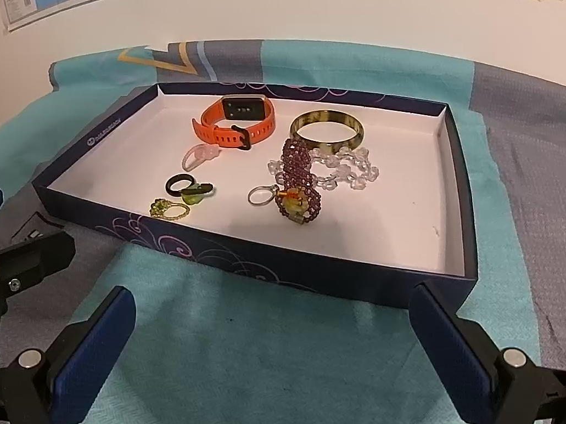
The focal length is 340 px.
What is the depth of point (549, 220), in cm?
18.0
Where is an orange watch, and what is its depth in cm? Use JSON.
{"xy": [257, 108], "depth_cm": 30.1}
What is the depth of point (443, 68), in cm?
32.3
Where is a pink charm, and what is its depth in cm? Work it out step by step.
Pixel: (200, 153)
Edges: (181, 164), (217, 144)
Size in pixels = sqrt((217 - 181)^2 + (164 - 144)^2) = 41 px
Actual size: about 3.3 cm
Distance = focal length * actual size / size in pixels = 340 * 3.3 / 41 = 27.4 cm
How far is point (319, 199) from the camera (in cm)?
20.8
